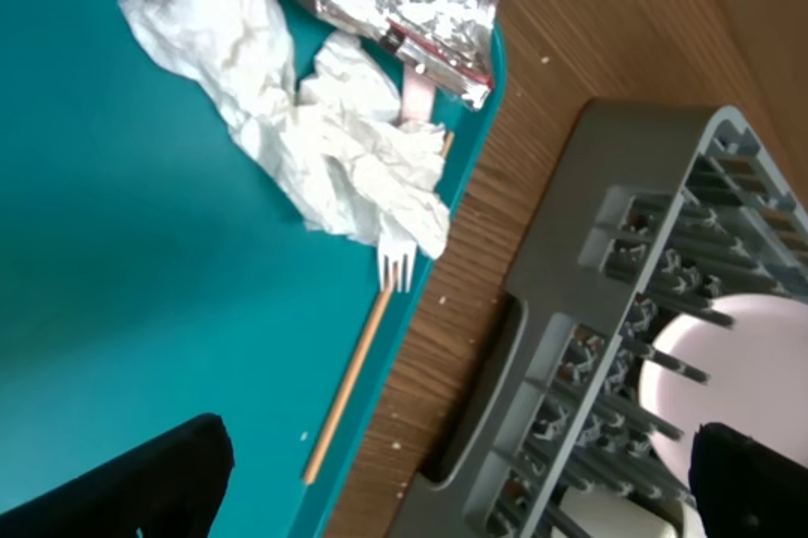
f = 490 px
Query: Which object is closer to the gripper's fingertips, the grey rack at column 668, row 192 or the white napkin at column 356, row 166?
Result: the white napkin
Query: To avoid the foil wrapper, does the gripper go right or left?
Result: right
Query: Tell me whether the foil wrapper needs to go down or up in the image to reach the white napkin at column 356, row 166.
Result: down
